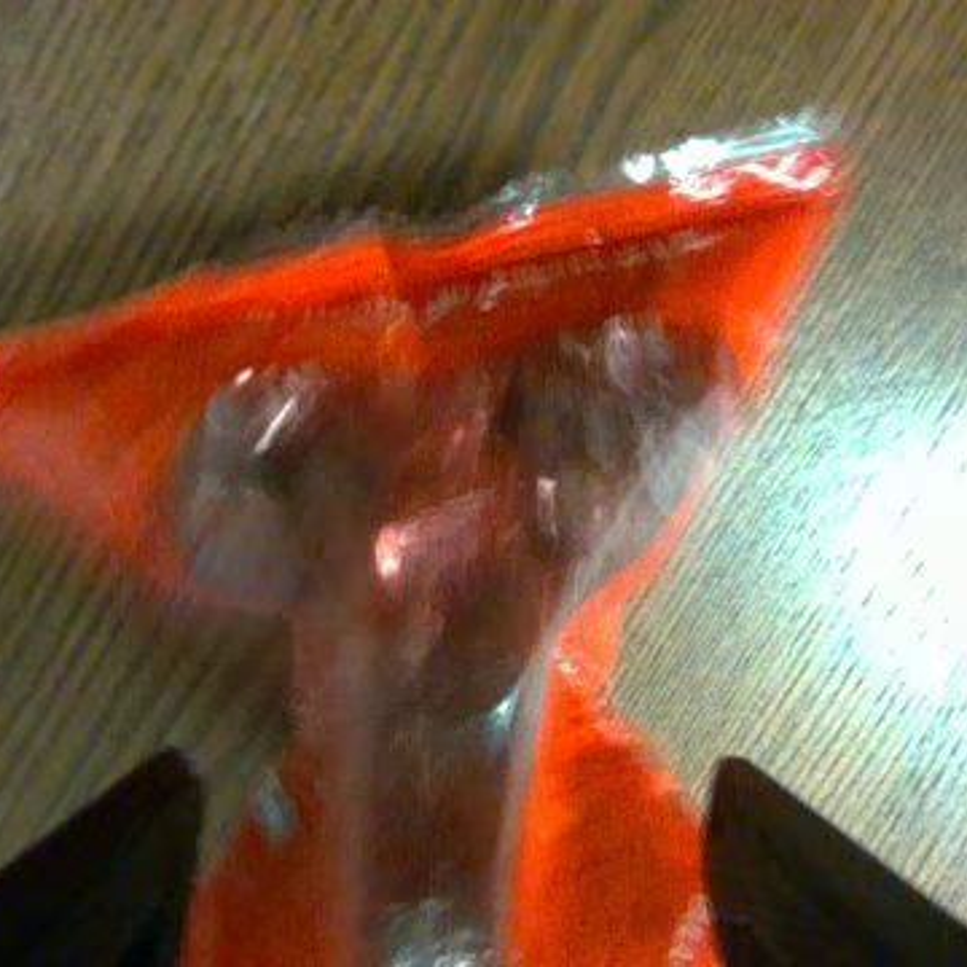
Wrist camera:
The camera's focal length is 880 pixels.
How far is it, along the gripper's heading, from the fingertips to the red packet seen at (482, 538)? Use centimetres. 4.8
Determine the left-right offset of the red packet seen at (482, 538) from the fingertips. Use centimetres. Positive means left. -0.5
